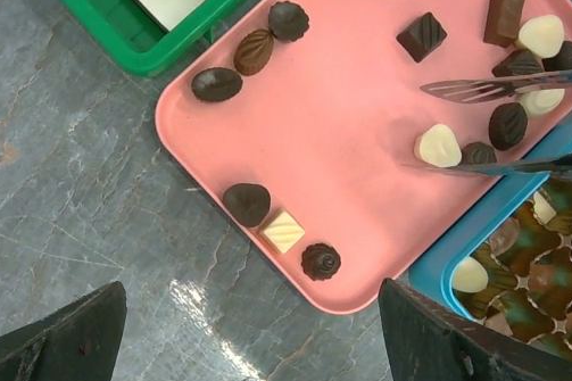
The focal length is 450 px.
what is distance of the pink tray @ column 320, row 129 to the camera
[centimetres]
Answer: 34 centimetres
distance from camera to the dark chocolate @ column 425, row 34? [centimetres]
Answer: 33 centimetres
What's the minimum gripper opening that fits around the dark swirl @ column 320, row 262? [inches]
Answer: 1 inch
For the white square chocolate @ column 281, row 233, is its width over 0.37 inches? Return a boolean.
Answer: true
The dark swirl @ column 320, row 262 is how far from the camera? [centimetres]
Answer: 33 centimetres
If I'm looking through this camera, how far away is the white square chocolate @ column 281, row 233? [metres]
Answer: 0.33 metres
